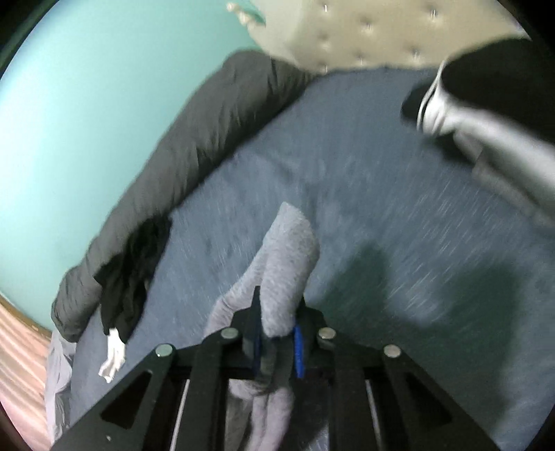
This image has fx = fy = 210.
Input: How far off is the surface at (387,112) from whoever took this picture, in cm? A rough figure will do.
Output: 29cm.
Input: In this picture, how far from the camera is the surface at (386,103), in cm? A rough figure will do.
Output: 31cm.
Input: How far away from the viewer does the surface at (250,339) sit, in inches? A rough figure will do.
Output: 3in.
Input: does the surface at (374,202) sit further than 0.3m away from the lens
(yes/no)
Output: No.
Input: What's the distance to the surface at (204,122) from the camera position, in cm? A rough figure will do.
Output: 58cm.
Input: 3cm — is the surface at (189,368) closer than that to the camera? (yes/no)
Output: No.
